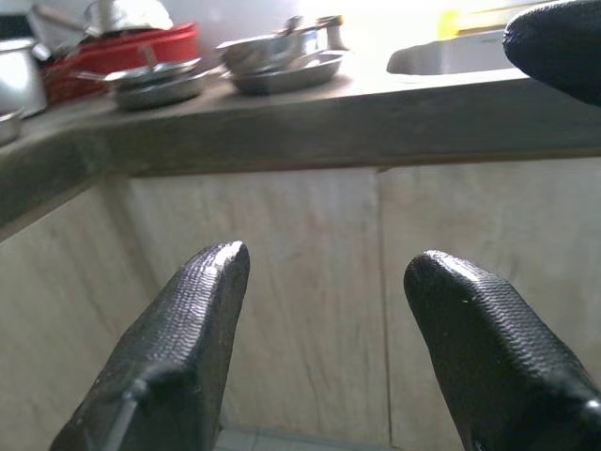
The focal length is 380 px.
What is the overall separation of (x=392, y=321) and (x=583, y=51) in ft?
1.849

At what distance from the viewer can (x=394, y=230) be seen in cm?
52.9

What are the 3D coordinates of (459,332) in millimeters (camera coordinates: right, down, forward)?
(31, 21, 76)

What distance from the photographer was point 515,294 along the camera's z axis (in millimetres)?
72

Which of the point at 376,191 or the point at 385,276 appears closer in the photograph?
the point at 376,191

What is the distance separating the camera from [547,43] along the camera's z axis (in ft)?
0.379

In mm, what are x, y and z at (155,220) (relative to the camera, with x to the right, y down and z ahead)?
(-247, -7, 640)

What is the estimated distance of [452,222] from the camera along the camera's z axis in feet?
1.633

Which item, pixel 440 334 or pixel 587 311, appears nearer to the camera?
pixel 440 334

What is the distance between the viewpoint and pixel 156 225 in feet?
2.123

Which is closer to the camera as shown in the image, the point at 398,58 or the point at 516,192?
the point at 516,192

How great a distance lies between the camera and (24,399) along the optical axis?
48.8 centimetres

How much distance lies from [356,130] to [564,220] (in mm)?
273

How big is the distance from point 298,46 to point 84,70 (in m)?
0.583

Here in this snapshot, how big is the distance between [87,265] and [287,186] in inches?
12.87

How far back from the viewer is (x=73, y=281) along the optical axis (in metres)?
0.553

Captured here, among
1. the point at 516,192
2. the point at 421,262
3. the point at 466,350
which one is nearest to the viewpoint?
the point at 466,350

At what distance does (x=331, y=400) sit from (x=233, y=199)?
1.622ft

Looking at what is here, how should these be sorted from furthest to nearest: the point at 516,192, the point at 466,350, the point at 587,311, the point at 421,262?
the point at 587,311 > the point at 516,192 > the point at 421,262 > the point at 466,350

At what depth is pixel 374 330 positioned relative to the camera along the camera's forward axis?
64.9cm

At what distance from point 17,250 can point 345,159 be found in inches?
16.80

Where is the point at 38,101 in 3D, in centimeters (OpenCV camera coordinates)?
(-51.1, -23.9, 73.7)

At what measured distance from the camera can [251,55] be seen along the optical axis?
479mm
